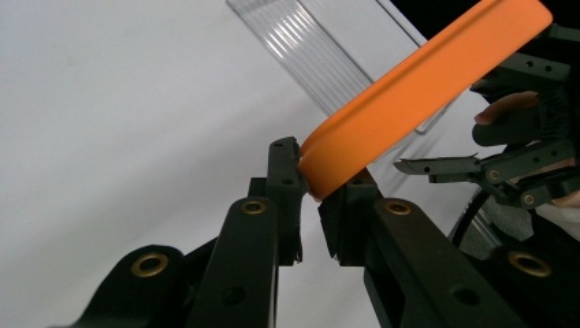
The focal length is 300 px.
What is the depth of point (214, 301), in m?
0.05
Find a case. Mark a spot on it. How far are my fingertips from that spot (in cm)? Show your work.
Where the fingertips would meet: pixel (316, 169), depth ~ 11.2 cm
Case: pixel (423, 88), depth ~ 8.4 cm
Ahead = object depth - fingertip depth = 8.4 - 11.2 = -2.8 cm
Right of the fingertips ~ 2.8 cm
Down from the fingertips ~ -2.4 cm
Distance = sqrt(ahead**2 + right**2 + down**2) = sqrt((-2.8)**2 + 2.8**2 + (-2.4)**2) = 4.6 cm
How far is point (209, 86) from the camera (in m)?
0.29
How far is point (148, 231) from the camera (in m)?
0.23
